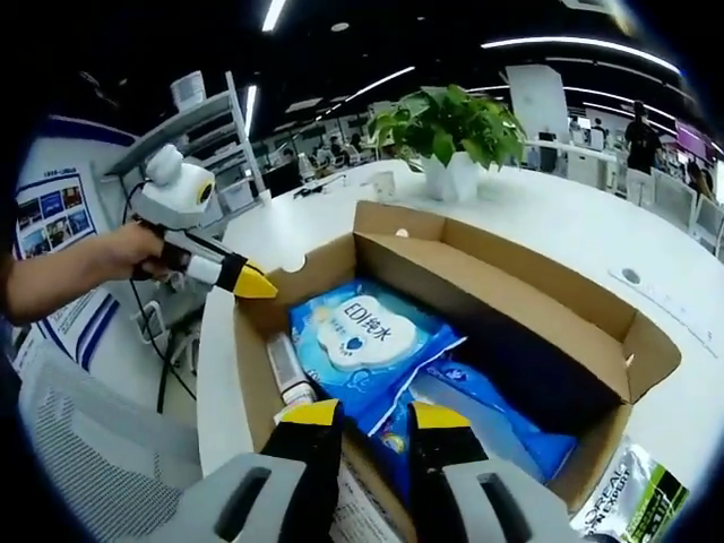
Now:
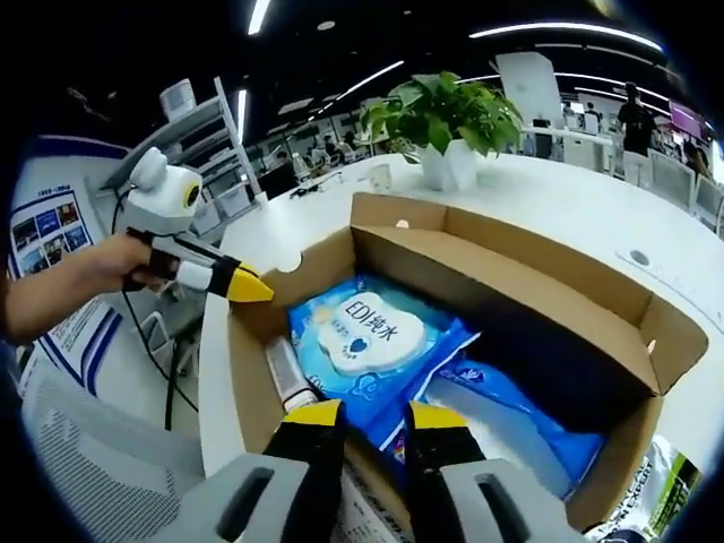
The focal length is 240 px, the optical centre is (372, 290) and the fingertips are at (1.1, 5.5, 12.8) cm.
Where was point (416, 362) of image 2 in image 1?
[406, 361]
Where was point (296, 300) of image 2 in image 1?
[298, 299]
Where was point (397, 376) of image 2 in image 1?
[388, 372]
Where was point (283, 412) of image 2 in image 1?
[281, 402]
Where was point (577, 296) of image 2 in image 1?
[563, 310]
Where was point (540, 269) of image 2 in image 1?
[529, 283]
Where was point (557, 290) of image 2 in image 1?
[544, 303]
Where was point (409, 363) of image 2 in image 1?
[400, 362]
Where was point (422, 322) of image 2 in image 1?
[414, 326]
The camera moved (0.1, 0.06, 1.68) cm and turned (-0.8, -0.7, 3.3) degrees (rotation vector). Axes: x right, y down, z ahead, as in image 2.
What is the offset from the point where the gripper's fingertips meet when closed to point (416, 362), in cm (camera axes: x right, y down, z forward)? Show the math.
Match in image 1: (406, 361)
Lens distortion: small
Corrected for the turn = (406, 361) rotated by (0.8, 0.7, -3.3) degrees = (413, 355)
Parallax in y = 355 − 362 = -7 px, too small to triangulate
Depth by eye ≈ 14.3 cm
Right of the camera ≈ 2.7 cm
Down from the camera ≈ 4.5 cm
From the fingertips = (right, down, depth) − fingertips = (2.7, 4.5, 14.3) − (1.1, 5.5, 12.8) = (1.6, -1.0, 1.5) cm
Would the fingertips close on that exact spot? no
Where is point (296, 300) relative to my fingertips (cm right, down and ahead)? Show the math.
Match in image 1: (298, 299)
Lens distortion: small
Corrected for the turn = (298, 299) rotated by (0.8, 0.7, -3.3) degrees = (302, 300)
Parallax in x = 302 − 296 = 6 px, too small to triangulate
Depth by eye ≈ 24.9 cm
Right of the camera ≈ -8.2 cm
Down from the camera ≈ 1.1 cm
From the fingertips = (right, down, depth) − fingertips = (-8.2, 1.1, 24.9) − (1.1, 5.5, 12.8) = (-9.3, -4.4, 12.1) cm
Would the fingertips close on that exact spot? no
